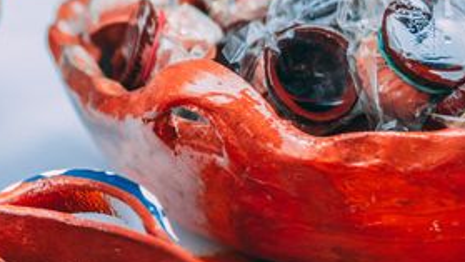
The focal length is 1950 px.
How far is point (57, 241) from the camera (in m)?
0.722
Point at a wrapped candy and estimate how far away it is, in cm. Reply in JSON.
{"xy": [417, 57], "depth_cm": 76.6}
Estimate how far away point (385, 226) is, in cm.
76.5
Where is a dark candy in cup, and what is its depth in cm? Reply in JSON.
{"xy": [310, 75], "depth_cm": 78.5}
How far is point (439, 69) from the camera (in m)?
0.765
